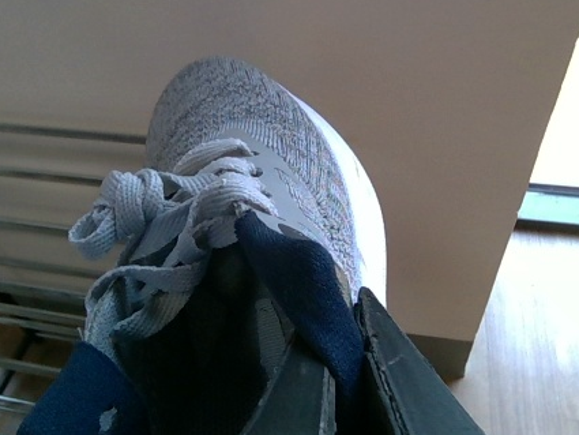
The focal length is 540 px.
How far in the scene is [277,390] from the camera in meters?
0.072

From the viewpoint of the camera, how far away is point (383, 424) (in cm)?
7.4

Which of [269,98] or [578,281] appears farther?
[578,281]

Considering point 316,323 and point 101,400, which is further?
point 101,400

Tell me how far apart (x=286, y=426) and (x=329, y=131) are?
0.117m

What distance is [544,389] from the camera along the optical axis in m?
0.844

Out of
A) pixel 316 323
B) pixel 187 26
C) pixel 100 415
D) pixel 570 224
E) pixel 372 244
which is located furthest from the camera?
pixel 570 224

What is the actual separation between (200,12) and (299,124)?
0.945ft

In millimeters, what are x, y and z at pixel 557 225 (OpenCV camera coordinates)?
(533, 16, 1066)

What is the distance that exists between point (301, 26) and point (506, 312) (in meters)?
0.718

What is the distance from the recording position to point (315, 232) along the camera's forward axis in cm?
12.5

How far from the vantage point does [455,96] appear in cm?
41.6

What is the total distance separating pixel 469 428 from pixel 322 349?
22mm

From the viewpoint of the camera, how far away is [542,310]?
3.068 ft

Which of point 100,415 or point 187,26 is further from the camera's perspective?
point 187,26

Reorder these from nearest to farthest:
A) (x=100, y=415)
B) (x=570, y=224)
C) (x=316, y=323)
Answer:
(x=316, y=323)
(x=100, y=415)
(x=570, y=224)

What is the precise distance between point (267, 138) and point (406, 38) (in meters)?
0.272

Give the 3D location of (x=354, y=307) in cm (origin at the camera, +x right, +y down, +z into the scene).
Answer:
(1.1, 1.5, 9.0)

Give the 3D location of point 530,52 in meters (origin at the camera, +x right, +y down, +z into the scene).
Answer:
(0.173, -0.118, 0.377)

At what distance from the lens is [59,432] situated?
0.344 feet

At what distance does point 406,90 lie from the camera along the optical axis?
16.64 inches

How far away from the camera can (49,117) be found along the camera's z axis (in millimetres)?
538

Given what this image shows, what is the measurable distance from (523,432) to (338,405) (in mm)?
849
